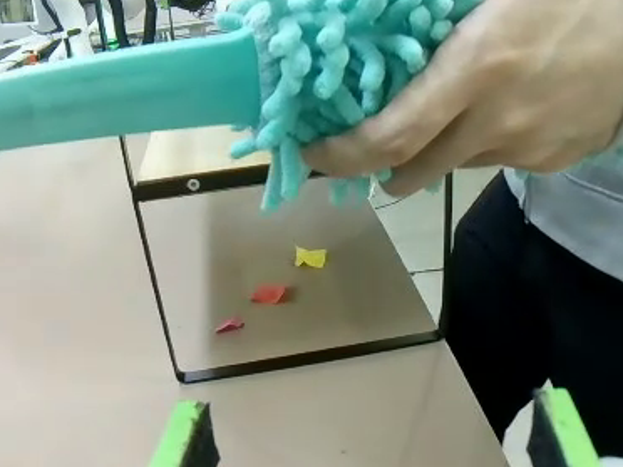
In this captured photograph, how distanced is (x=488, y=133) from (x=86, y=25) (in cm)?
239.5

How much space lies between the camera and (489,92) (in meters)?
0.18

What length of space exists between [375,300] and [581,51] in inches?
13.97

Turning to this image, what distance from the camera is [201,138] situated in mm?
435

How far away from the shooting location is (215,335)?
488 mm

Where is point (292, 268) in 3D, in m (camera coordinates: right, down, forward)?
(-0.018, 0.033, 0.571)

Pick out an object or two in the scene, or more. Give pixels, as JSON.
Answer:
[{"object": "teal duster", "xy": [139, 96]}]

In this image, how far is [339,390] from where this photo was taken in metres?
0.42

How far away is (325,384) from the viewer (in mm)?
425

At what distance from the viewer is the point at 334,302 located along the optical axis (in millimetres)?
516

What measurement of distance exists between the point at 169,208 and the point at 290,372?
0.35 metres

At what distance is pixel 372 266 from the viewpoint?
562mm

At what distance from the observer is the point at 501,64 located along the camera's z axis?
0.17 metres

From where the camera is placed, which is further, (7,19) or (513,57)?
(7,19)

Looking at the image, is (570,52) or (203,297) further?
(203,297)

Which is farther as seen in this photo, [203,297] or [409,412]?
[203,297]

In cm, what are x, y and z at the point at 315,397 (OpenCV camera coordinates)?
(0.2, 11.5, 41.3)

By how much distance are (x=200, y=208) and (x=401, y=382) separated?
1.219 ft
